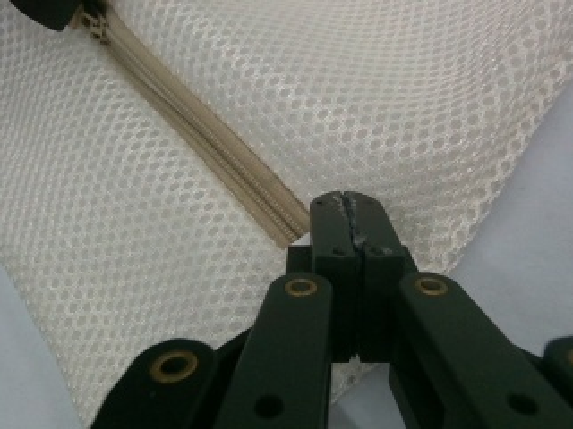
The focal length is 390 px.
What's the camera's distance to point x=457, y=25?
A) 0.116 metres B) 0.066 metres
A) 0.116 metres
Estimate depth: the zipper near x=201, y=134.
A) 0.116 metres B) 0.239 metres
A) 0.116 metres
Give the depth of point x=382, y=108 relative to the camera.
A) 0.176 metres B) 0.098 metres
B) 0.098 metres
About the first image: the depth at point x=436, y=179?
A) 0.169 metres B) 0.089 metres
B) 0.089 metres
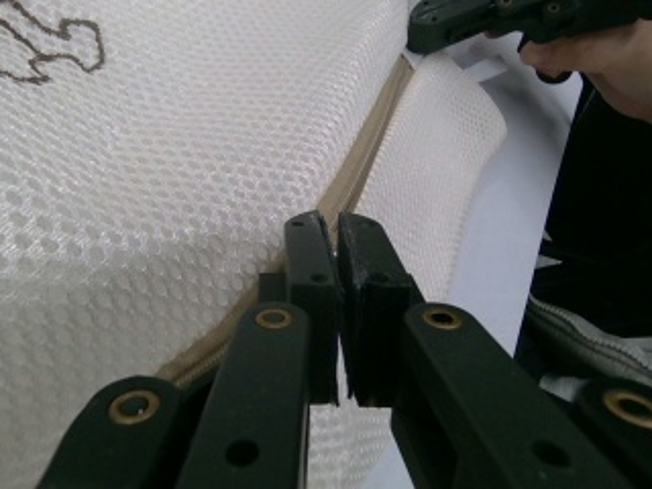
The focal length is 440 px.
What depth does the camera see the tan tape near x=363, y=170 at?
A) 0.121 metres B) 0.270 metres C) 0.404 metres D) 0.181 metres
D) 0.181 metres
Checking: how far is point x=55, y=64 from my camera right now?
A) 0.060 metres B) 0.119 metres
B) 0.119 metres
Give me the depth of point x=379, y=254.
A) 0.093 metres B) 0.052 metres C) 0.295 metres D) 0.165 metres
A) 0.093 metres
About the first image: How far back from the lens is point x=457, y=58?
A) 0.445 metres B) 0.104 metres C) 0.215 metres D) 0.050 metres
B) 0.104 metres
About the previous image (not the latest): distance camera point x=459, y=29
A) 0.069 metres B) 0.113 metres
B) 0.113 metres
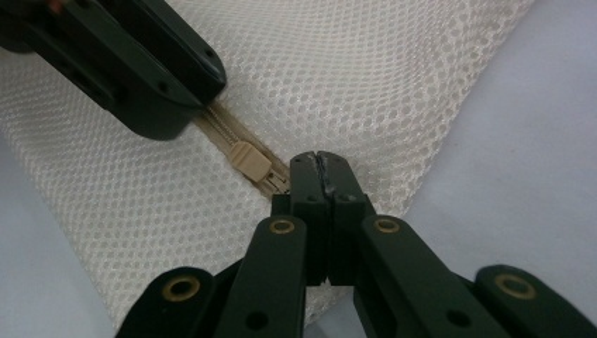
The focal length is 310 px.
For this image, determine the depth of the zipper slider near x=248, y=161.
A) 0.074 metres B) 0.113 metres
B) 0.113 metres
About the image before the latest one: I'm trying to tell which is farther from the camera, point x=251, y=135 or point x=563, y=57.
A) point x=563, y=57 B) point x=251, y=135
A) point x=563, y=57
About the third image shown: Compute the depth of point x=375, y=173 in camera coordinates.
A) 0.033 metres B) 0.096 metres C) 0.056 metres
B) 0.096 metres
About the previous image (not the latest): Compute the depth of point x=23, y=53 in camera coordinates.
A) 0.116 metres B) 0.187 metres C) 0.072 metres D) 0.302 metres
A) 0.116 metres
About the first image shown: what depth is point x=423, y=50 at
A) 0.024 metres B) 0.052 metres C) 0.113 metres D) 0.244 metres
C) 0.113 metres
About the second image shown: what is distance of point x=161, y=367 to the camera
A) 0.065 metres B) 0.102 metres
B) 0.102 metres
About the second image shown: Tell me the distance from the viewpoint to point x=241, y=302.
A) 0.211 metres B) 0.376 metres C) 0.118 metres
C) 0.118 metres
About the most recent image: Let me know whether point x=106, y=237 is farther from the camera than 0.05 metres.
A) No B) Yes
B) Yes
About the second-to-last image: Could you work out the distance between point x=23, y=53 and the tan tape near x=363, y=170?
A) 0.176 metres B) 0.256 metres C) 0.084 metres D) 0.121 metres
D) 0.121 metres
